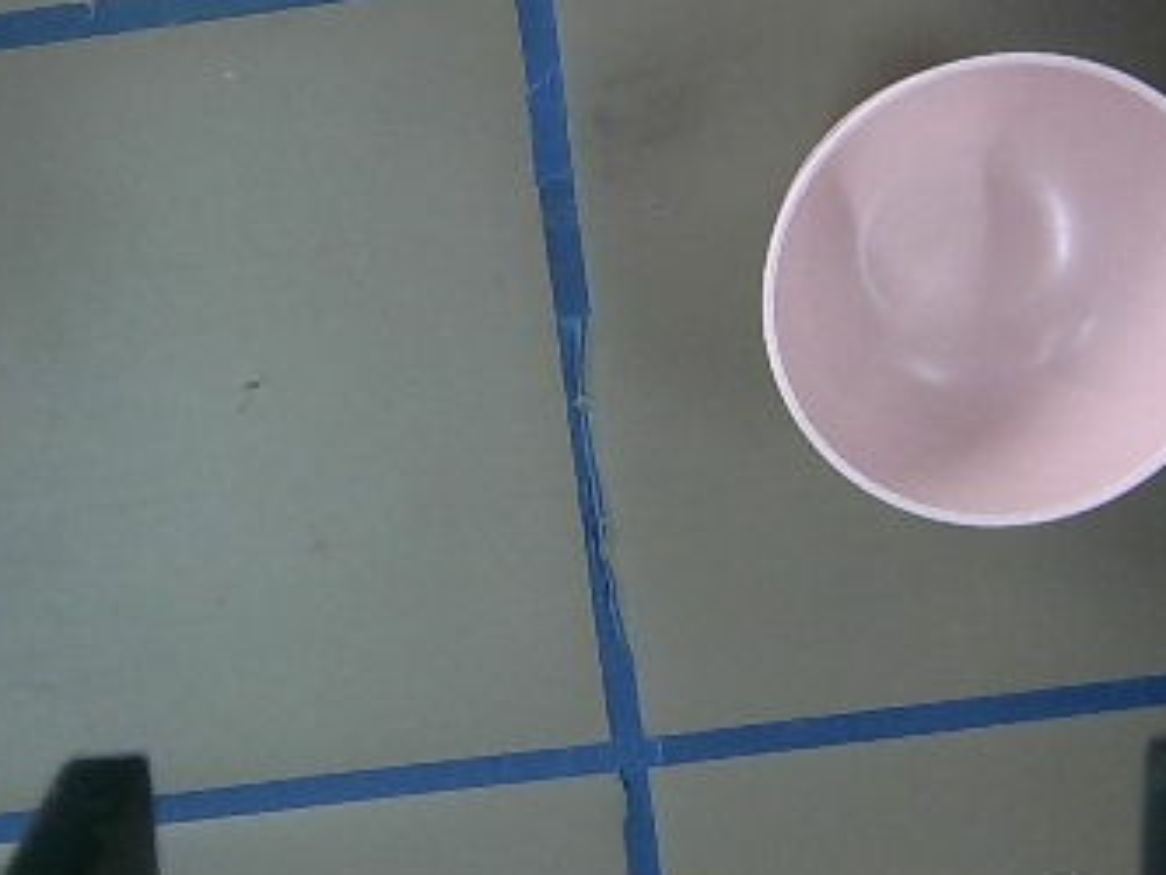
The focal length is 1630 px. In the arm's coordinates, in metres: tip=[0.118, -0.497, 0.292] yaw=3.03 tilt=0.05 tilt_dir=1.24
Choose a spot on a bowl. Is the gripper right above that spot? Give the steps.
Bowl: pixel (1013, 257)
Spot straight below the gripper: (581, 252)
Gap right in the image: about 0.117 m
Gap up in the image: about -0.003 m
Image right, in the arm's axes = (cos(yaw), sin(yaw)) = (cos(3.03), sin(3.03)) = (-0.994, 0.111)
Image up, in the arm's axes = (-sin(yaw), cos(yaw)) = (-0.111, -0.994)
Move = gap right * image right + gap up * image up = 0.117 * (-0.994, 0.111) + (-0.003) * (-0.111, -0.994) = (-0.116, 0.016) m
Target = tip + move = (0.118, -0.497) + (-0.116, 0.016) = (0.002, -0.481) m
Distance to move = sqrt((-0.116)^2 + 0.016^2) = 0.117 m
Lined up (within 0.02 m)? 0.117 >= 0.02, so no
